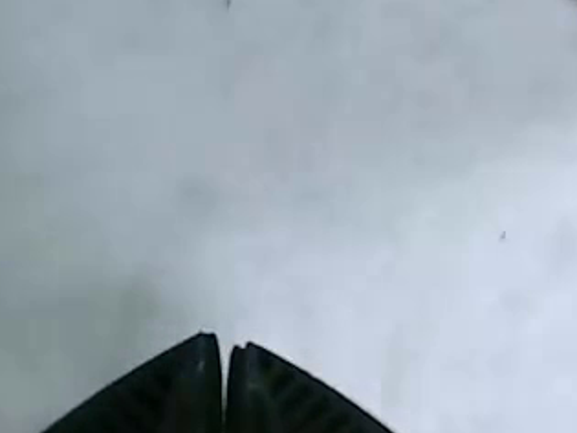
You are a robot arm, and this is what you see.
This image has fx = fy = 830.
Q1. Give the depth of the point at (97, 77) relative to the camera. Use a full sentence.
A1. The point at (97, 77) sits 16.7 cm from the camera.

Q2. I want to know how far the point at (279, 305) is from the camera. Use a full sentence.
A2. The distance from the camera to the point at (279, 305) is 15.7 cm.

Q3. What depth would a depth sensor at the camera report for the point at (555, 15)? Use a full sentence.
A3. From the viewpoint of this photo, the point at (555, 15) is 17.5 cm away.

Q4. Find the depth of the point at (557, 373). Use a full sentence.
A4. Measured from the camera, the point at (557, 373) is 15.7 cm away.

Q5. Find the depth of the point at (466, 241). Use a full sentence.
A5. The point at (466, 241) lies at roughly 16.3 cm from the camera.

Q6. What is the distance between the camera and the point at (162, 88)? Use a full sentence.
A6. Measured from the camera, the point at (162, 88) is 16.7 cm away.

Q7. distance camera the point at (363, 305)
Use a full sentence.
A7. Along the camera's viewing axis, the point at (363, 305) is 15.8 cm out.

